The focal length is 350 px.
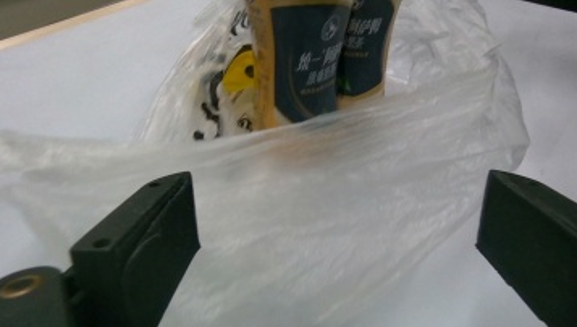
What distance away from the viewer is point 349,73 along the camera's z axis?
24.3cm

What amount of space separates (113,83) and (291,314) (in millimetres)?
260

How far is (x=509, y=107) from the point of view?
11.54 inches

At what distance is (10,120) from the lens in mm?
281

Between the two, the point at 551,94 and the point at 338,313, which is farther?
the point at 551,94

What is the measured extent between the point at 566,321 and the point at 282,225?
14.6 cm

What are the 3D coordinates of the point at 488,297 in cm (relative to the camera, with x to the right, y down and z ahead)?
(11.0, 7.3, 18.5)

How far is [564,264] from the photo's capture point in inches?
2.64

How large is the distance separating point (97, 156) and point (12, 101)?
12.3cm

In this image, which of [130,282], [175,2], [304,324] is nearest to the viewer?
[130,282]

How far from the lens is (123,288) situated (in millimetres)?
65

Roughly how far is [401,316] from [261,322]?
0.238 feet

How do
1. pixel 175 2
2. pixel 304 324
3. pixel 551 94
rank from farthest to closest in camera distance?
pixel 175 2 → pixel 551 94 → pixel 304 324

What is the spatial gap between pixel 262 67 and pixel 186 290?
0.12m

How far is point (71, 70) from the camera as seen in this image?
0.33 meters

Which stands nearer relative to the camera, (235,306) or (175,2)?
(235,306)

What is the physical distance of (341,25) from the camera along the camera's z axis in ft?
0.60

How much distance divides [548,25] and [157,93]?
1.493 ft

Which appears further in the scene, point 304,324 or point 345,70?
point 345,70

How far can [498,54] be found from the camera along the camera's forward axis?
36.1 centimetres

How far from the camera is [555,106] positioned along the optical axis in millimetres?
302

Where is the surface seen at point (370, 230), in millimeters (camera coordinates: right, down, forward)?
(49, 39, 204)

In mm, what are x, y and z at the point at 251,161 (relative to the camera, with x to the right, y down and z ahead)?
(-23, -1, 224)
